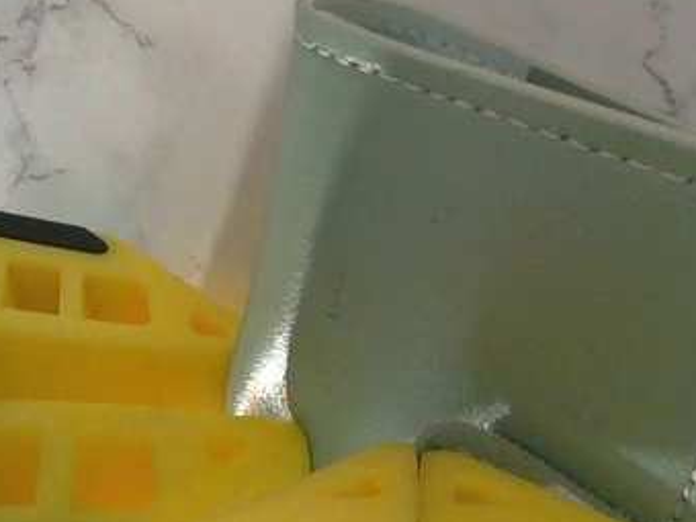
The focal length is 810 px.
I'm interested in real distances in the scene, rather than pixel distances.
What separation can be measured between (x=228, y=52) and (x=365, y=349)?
5.4cm

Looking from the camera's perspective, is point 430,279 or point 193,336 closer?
point 430,279

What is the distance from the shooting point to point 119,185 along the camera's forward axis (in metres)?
0.15

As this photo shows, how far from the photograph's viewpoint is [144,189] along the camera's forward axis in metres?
0.15

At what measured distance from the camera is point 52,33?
149mm

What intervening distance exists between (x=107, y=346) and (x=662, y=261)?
0.08 meters

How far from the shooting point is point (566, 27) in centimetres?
9.4

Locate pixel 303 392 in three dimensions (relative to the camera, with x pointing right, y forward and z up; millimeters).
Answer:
(-6, 111, -17)

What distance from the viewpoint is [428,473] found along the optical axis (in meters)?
0.08

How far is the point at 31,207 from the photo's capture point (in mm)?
170

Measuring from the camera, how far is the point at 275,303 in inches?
4.26

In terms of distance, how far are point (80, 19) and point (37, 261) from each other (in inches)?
1.85

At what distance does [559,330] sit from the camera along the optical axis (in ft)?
0.28

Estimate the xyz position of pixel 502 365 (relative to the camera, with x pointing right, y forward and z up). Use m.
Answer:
(0.017, 0.090, -0.012)

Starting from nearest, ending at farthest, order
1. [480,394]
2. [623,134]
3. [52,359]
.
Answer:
[623,134] < [480,394] < [52,359]

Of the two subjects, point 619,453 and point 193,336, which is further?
point 193,336

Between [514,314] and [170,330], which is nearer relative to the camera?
[514,314]

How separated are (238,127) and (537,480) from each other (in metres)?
0.07

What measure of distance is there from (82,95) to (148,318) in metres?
0.05

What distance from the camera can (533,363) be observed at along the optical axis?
0.289 feet

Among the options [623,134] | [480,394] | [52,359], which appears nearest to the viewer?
[623,134]

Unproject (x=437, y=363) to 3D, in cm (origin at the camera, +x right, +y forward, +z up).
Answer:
(1.1, 9.6, -1.2)

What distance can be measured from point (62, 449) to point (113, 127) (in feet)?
0.22
